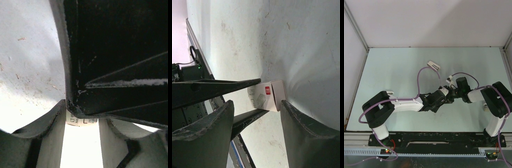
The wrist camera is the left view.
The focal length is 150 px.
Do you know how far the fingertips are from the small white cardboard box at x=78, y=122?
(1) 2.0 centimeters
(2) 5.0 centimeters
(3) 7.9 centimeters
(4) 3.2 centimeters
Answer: (1)
